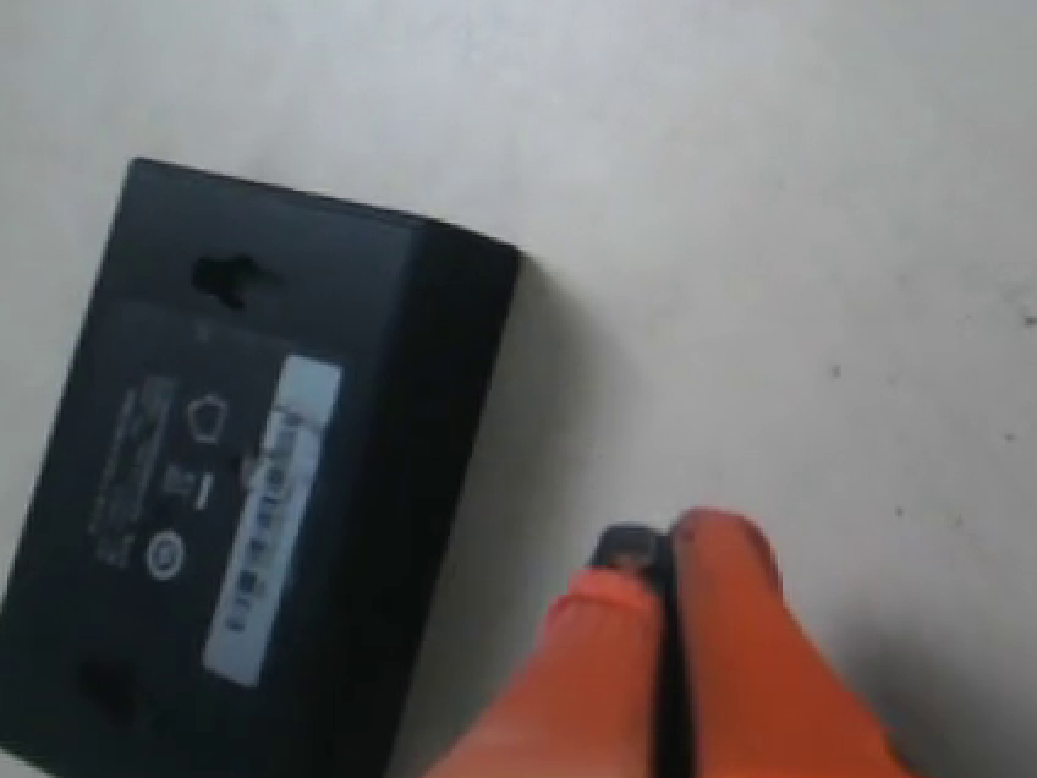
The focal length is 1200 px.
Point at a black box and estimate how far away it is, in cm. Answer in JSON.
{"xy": [214, 610], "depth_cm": 15.1}
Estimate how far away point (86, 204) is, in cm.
20.9
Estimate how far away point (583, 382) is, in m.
0.163
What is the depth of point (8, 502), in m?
0.205
